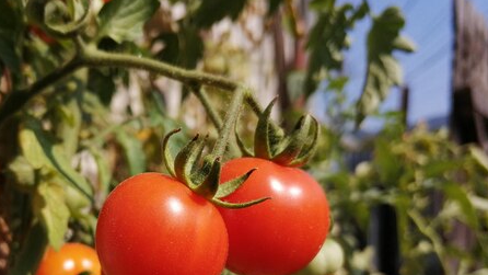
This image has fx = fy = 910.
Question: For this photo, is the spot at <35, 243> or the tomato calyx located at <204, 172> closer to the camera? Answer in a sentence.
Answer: It looks like the tomato calyx located at <204, 172> is nearer.

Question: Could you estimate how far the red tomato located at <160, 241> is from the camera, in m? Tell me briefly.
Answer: Maybe 0.274 m.

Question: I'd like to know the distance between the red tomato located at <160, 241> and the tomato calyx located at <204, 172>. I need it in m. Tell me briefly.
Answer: Around 0.025 m, point to point.

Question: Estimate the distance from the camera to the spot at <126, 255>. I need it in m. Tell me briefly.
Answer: Depth: 0.275 m.

